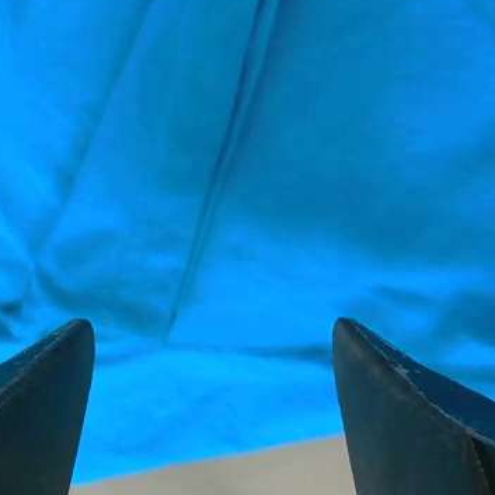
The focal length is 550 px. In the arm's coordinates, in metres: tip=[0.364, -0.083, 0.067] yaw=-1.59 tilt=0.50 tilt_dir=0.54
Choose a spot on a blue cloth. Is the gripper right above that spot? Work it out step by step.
Blue cloth: at (202, 133)
Spot straight below the gripper: (245, 265)
Error right in the image ~ -0.014 m
Error up in the image ~ 0.044 m
Image right, in the arm's axes = (cos(yaw), sin(yaw)) = (cos(-1.59), sin(-1.59)) = (-0.019, -1.000)
Image up, in the arm's axes = (-sin(yaw), cos(yaw)) = (1.000, -0.019)
Move = error right * image right + error up * image up = -0.014 * (-0.019, -1.000) + 0.044 * (1.000, -0.019) = (0.044, 0.013) m
New position = tip + move = (0.364, -0.083) + (0.044, 0.013) = (0.408, -0.070) m
Length of the move = sqrt(0.044**2 + 0.013**2) = 0.046 m
Lined up (within 0.02 m)? 0.046 >= 0.02, so no
